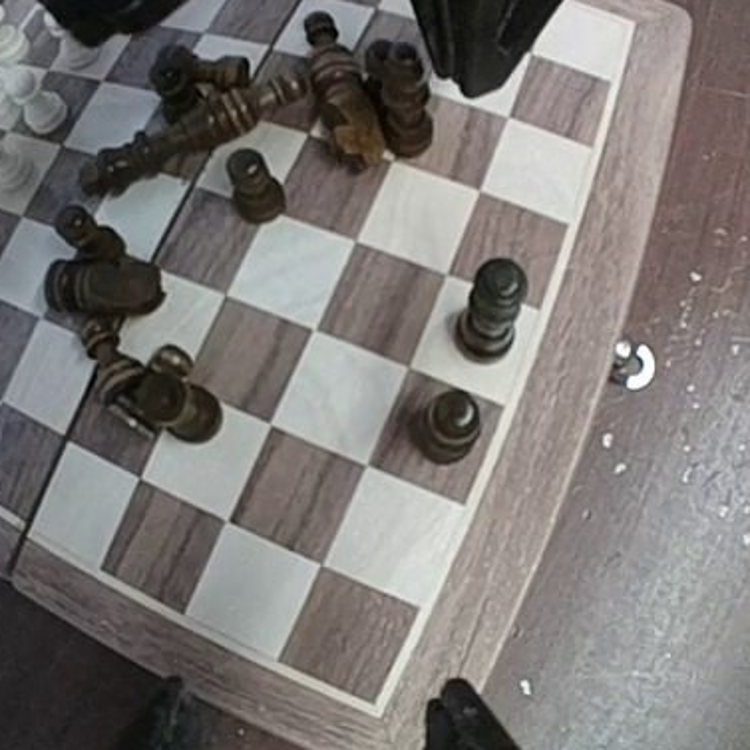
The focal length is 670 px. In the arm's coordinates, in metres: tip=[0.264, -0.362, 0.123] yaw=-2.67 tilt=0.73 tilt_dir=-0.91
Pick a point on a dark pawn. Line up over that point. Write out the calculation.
Dark pawn: pixel (484, 325)
Where the gripper would land: (362, 642)
Gap right in the picture: about 0.033 m
Gap up in the picture: about 0.081 m
Picture right, in the arm's axes = (cos(yaw), sin(yaw)) = (cos(-2.67), sin(-2.67)) = (-0.891, -0.454)
Picture up, in the arm's axes = (-sin(yaw), cos(yaw)) = (0.454, -0.891)
Move = gap right * picture right + gap up * picture up = 0.033 * (-0.891, -0.454) + 0.081 * (0.454, -0.891) = (0.007, -0.087) m
New position = tip + move = (0.264, -0.362) + (0.007, -0.087) = (0.271, -0.449) m
Length of the move = sqrt(0.007^2 + (-0.087)^2) = 0.087 m
Already lined up (within 0.02 m)? 0.087 >= 0.02, so no
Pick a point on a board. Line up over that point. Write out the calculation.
Board: pixel (291, 563)
Where the gripper would land: (362, 642)
Gap right in the picture: about -0.020 m
Gap up in the picture: about 0.023 m
Picture right, in the arm's axes = (cos(yaw), sin(yaw)) = (cos(-2.67), sin(-2.67)) = (-0.891, -0.454)
Picture up, in the arm's axes = (-sin(yaw), cos(yaw)) = (0.454, -0.891)
Move = gap right * picture right + gap up * picture up = -0.020 * (-0.891, -0.454) + 0.023 * (0.454, -0.891) = (0.028, -0.011) m
New position = tip + move = (0.264, -0.362) + (0.028, -0.011) = (0.292, -0.373) m
Length of the move = sqrt(0.028^2 + (-0.011)^2) = 0.030 m
Already lined up (within 0.02 m)? 0.030 >= 0.02, so no
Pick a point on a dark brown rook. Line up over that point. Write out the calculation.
Dark brown rook: pixel (349, 114)
Where the gripper would land: (362, 642)
Gap right in the picture: about -0.001 m
Gap up in the picture: about 0.154 m
Picture right, in the arm's axes = (cos(yaw), sin(yaw)) = (cos(-2.67), sin(-2.67)) = (-0.891, -0.454)
Picture up, in the arm's axes = (-sin(yaw), cos(yaw)) = (0.454, -0.891)
Move = gap right * picture right + gap up * picture up = -0.001 * (-0.891, -0.454) + 0.154 * (0.454, -0.891) = (0.071, -0.137) m
New position = tip + move = (0.264, -0.362) + (0.071, -0.137) = (0.335, -0.499) m
Length of the move = sqrt(0.071^2 + (-0.137)^2) = 0.154 m
Already lined up (within 0.02 m)? 0.154 >= 0.02, so no
